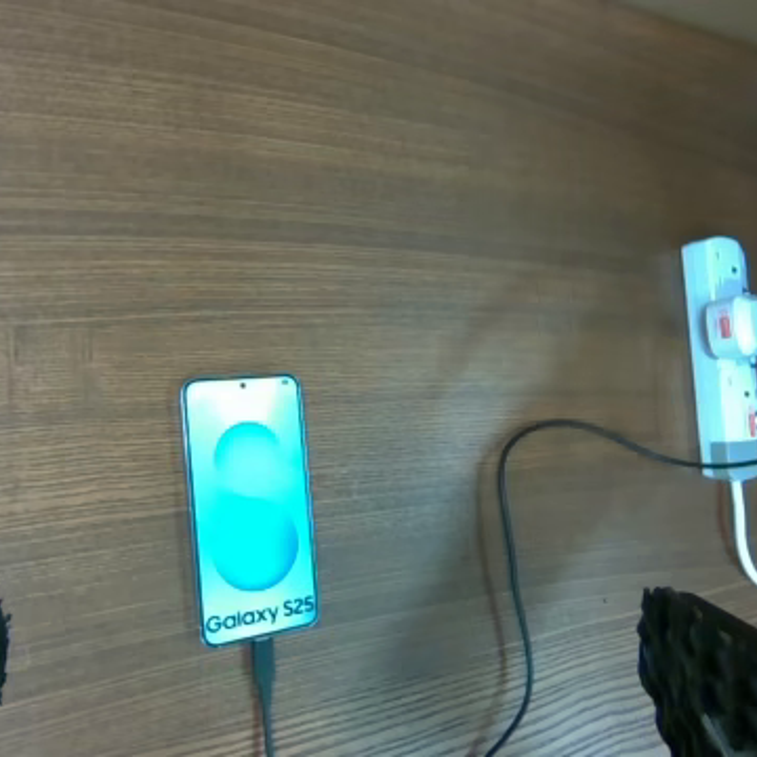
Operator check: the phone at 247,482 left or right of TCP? Left.
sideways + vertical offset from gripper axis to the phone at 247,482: 50mm left, 148mm down.
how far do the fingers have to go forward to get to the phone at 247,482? 248mm.
